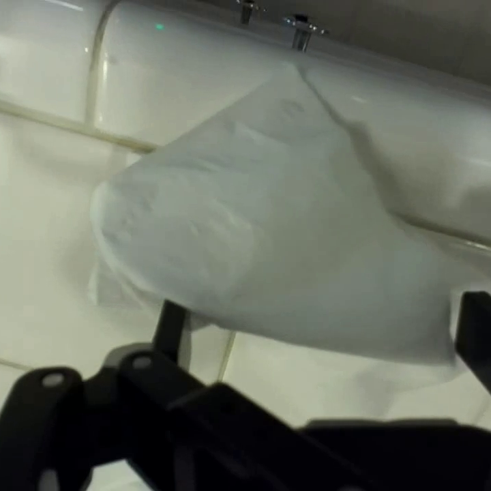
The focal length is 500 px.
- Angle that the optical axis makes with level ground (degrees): 65
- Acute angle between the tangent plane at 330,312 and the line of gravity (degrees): 69
